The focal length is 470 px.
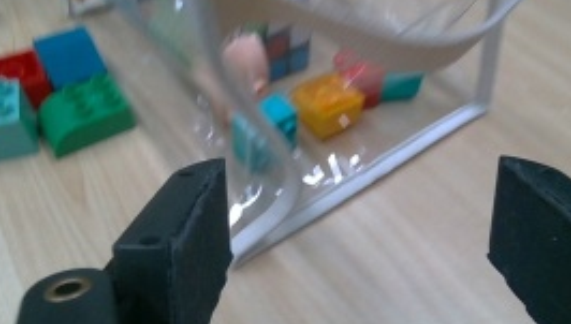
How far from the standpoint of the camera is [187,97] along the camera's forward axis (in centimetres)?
31.0

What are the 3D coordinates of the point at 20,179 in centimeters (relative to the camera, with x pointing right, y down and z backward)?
(-14.4, 0.9, -26.6)

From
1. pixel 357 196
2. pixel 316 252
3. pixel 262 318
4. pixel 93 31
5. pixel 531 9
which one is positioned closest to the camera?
pixel 262 318

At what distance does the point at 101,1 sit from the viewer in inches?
14.22

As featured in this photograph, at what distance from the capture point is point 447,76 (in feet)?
1.09

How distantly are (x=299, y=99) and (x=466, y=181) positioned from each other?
11.2 centimetres

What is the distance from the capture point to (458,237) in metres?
0.25

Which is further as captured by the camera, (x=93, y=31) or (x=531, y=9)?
(x=531, y=9)

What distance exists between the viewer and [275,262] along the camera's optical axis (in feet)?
0.78

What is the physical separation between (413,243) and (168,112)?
169 mm

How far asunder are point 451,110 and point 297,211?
5.32 inches

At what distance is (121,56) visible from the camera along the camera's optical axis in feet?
1.09

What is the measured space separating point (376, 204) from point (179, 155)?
0.387ft

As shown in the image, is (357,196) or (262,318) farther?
(357,196)

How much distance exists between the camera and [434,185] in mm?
270

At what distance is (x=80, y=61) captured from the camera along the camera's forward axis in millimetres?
292

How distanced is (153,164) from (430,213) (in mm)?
160

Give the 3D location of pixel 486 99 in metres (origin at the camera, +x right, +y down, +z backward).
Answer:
(0.134, -0.042, -0.302)

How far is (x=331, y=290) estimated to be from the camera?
229 mm

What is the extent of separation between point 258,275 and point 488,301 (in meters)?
0.12

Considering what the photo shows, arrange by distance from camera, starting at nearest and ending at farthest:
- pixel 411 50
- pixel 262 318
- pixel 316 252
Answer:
pixel 411 50 < pixel 262 318 < pixel 316 252

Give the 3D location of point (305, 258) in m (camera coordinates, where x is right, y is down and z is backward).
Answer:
(0.011, 0.049, -0.239)
